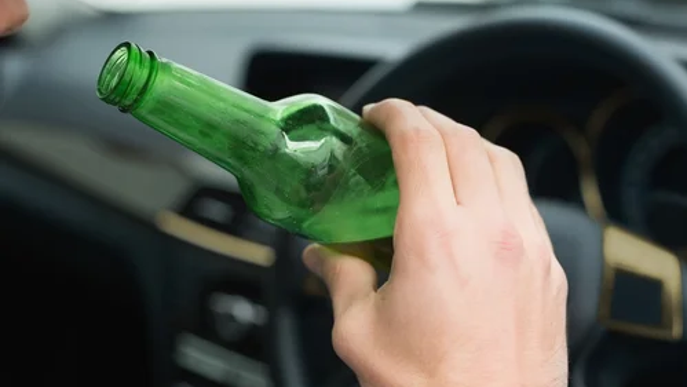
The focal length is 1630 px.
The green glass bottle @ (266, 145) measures 4.9 cm across.
